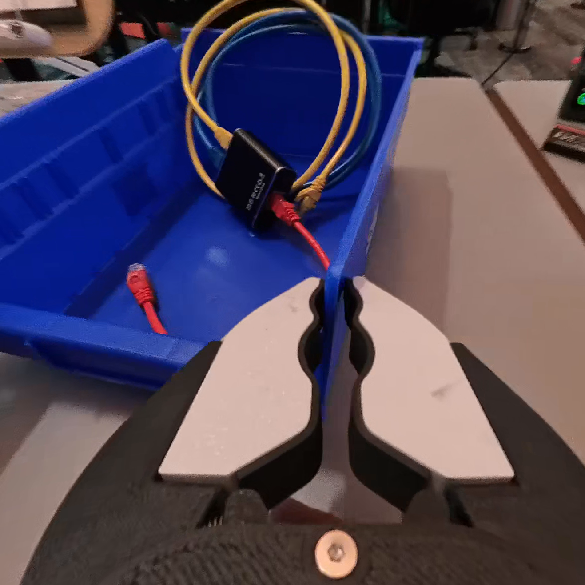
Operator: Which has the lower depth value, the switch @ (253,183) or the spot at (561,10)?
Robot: The nearer one is the switch @ (253,183).
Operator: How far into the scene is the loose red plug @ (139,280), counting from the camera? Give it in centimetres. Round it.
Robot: It's about 25 centimetres away.
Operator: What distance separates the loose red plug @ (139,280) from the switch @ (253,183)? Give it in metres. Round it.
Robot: Around 0.10 metres.
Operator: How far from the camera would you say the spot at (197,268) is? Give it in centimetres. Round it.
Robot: About 27 centimetres.
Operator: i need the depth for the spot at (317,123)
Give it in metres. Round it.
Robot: Its depth is about 0.34 metres.
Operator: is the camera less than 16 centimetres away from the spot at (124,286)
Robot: no
